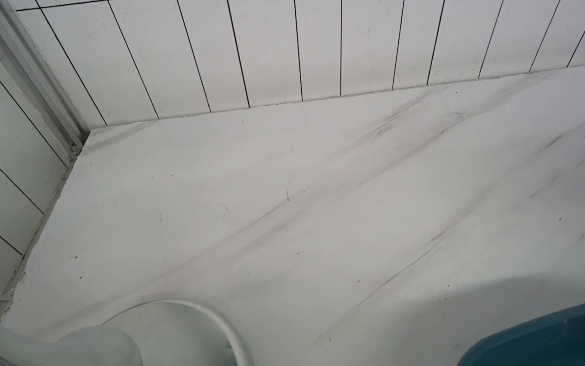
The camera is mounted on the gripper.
<question>What distance is there between the spot at pixel (219, 29) and the box near (524, 335) in inches?</question>
<answer>16.1</answer>
<question>i need the depth for the box near (524, 335)
(Unit: inches)</question>
<answer>7.5</answer>
<question>What distance separates the spot at pixel (186, 11) from the camera in inches?</question>
<answer>15.7</answer>
<question>Let me know the depth of the spot at pixel (321, 325). (Unit: inches)</question>
<answer>10.0</answer>
<question>closer one? the spot at pixel (223, 361) / the spot at pixel (219, 29)</question>
<answer>spot at pixel (223, 361)</answer>
